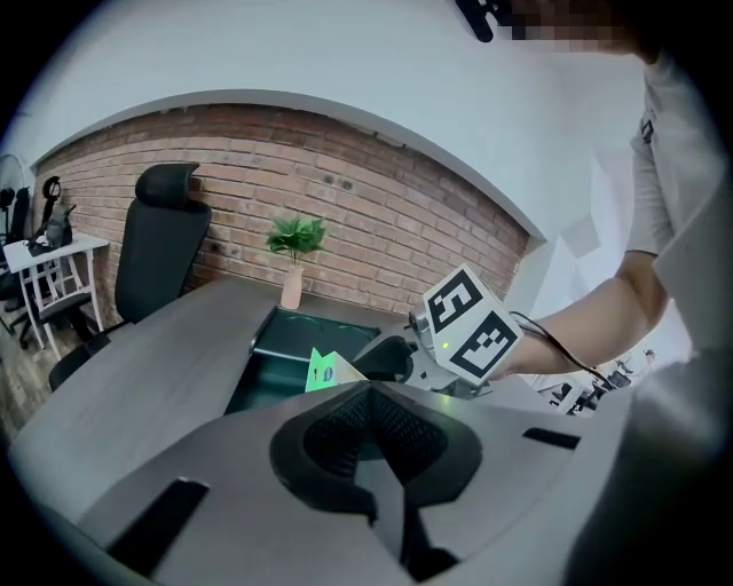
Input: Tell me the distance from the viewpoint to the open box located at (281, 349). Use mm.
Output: Its depth is about 245 millimeters.
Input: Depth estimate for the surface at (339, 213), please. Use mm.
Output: 625 millimeters or so.
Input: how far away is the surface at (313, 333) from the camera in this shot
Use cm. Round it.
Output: About 32 centimeters.
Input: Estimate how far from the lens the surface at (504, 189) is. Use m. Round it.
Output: It's roughly 0.55 meters from the lens.
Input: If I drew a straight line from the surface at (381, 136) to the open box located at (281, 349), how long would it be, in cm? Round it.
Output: Estimated: 77 centimeters.
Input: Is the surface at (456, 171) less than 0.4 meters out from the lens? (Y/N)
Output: N
